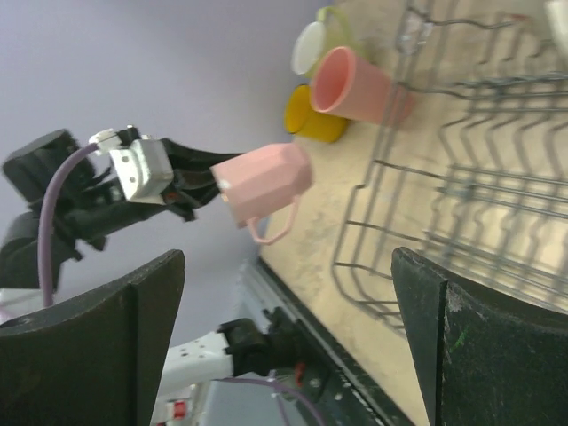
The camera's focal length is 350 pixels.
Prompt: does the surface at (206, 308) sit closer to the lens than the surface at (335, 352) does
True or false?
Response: False

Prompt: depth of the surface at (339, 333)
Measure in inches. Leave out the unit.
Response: 22.6

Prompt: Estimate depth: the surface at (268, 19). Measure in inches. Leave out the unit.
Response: 27.8

